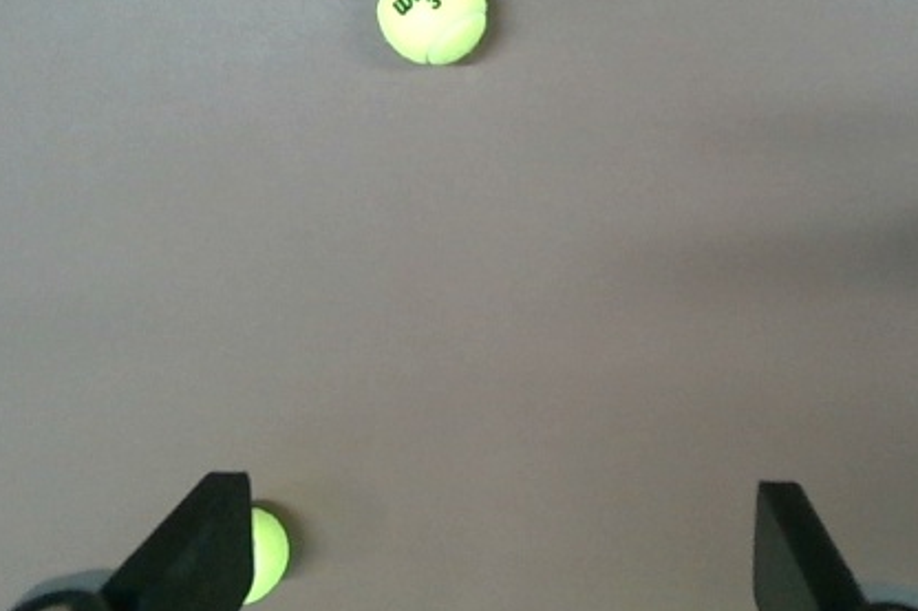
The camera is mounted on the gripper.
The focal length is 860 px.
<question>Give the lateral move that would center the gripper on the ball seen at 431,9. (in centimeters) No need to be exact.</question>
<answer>7cm left</answer>
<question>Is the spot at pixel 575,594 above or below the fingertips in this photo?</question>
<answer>below</answer>
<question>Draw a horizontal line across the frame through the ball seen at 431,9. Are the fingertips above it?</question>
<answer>no</answer>
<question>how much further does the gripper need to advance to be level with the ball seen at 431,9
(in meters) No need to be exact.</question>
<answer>0.37m</answer>
